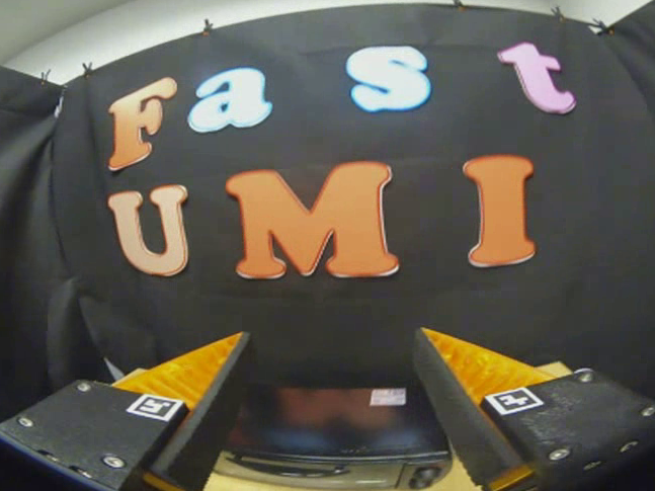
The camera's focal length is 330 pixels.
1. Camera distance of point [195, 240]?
96.4 centimeters
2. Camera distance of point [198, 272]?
97.2 centimeters
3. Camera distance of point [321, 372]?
92.9 centimeters
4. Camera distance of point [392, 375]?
89.5 centimeters
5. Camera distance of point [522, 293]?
81.8 centimeters
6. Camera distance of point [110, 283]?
104.5 centimeters
